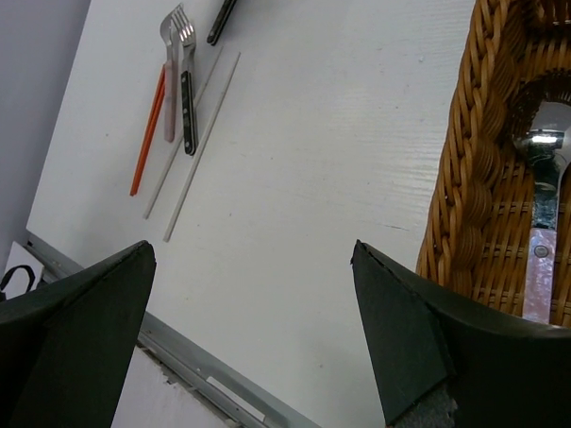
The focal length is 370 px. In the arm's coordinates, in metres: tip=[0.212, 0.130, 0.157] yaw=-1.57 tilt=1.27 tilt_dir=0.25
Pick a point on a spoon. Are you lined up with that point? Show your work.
Spoon: pixel (545, 149)
Going straight down, the gripper lands at: (394, 278)
Offset right in the image: about 0.100 m
Offset up in the image: about 0.063 m
Image right, in the arm's axes = (cos(yaw), sin(yaw)) = (cos(-1.57), sin(-1.57)) = (0.001, -1.000)
Image up, in the arm's axes = (-sin(yaw), cos(yaw)) = (1.000, 0.001)
Move = offset right * image right + offset up * image up = 0.100 * (0.001, -1.000) + 0.063 * (1.000, 0.001) = (0.063, -0.100) m
Goal = tip + move = (0.212, 0.130) + (0.063, -0.100) = (0.275, 0.030) m
Distance to move = sqrt(0.063^2 + (-0.100)^2) = 0.118 m
Lined up (within 0.02 m)? 0.118 >= 0.02, so no
